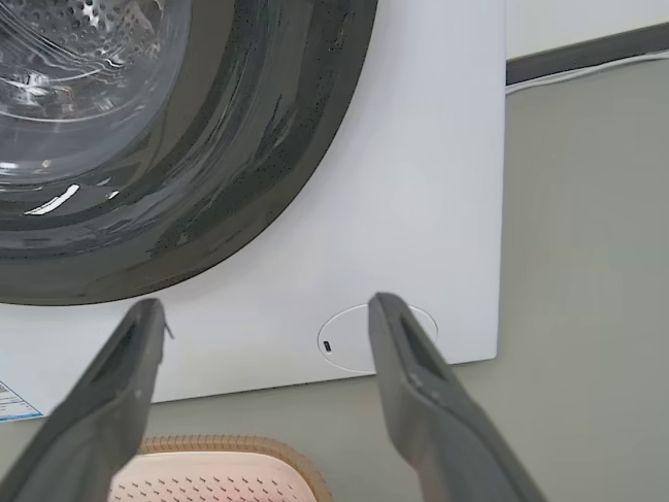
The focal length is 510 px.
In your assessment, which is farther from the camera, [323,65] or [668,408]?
[668,408]

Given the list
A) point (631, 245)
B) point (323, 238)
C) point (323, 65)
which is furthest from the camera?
point (631, 245)

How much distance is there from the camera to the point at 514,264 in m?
0.609

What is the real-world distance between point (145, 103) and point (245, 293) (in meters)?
0.182

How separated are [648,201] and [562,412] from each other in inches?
11.59

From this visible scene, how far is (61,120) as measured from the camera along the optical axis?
31.0 centimetres

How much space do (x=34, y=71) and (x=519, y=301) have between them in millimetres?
508

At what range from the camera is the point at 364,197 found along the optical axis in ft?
1.143

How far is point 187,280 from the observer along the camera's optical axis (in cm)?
40.0

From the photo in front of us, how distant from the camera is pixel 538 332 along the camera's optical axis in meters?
0.548

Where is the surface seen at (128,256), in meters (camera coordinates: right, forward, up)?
(-0.146, 0.345, -0.004)

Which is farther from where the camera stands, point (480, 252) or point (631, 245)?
point (631, 245)

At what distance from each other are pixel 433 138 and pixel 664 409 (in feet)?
1.122

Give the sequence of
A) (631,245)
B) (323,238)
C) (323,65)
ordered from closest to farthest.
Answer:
(323,65) → (323,238) → (631,245)

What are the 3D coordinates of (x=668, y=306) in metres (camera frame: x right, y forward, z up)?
(0.325, 0.545, -0.054)

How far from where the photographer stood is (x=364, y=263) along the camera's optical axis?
1.305 ft

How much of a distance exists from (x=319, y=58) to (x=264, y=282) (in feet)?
0.672

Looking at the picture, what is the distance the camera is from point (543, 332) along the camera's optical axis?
0.547m

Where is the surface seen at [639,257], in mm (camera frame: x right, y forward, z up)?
(322, 587, -6)

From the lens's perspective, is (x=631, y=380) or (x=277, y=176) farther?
(x=631, y=380)

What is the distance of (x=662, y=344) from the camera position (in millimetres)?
520

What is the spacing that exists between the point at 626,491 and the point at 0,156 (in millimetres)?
539

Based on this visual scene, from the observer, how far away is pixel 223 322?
0.444m
